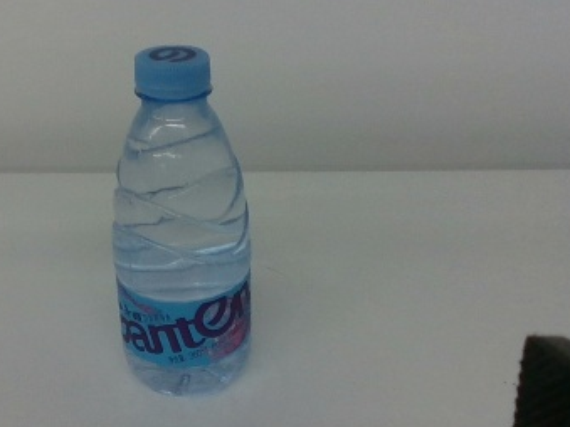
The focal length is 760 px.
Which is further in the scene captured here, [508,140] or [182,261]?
[508,140]

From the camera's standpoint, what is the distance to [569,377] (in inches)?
4.20

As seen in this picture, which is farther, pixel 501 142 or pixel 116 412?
pixel 501 142

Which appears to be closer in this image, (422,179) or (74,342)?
(74,342)

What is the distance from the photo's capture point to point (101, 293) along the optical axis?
1.442 ft

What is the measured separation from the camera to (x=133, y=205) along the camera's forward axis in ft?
1.021

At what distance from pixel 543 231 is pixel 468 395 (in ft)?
0.603

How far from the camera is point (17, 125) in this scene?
59.8 cm

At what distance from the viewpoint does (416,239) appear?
509 millimetres

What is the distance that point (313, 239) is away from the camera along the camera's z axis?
50.3 centimetres

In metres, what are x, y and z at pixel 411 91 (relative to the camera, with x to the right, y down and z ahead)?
(0.098, -0.095, 0.611)

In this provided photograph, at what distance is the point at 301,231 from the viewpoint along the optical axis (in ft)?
1.676

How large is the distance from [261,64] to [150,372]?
0.309 meters

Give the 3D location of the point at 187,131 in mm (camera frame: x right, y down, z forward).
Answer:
(-39, -32, 299)

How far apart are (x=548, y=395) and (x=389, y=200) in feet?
1.469

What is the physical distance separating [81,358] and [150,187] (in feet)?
0.427

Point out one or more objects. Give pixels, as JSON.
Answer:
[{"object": "water bottle", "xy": [182, 221]}]

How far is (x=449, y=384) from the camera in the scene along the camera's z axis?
387 millimetres
